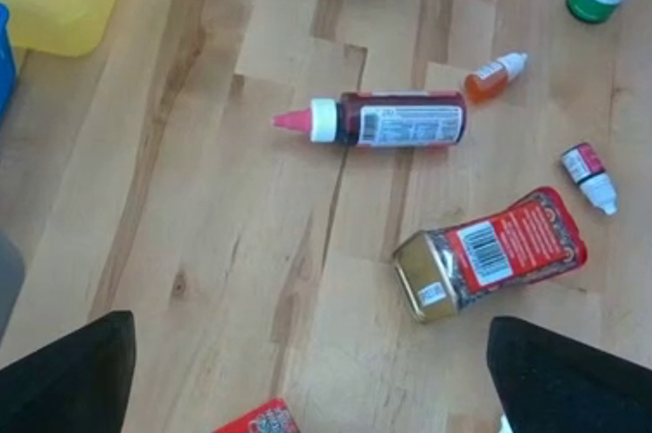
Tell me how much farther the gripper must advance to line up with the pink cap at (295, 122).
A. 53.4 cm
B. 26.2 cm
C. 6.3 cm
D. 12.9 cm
B
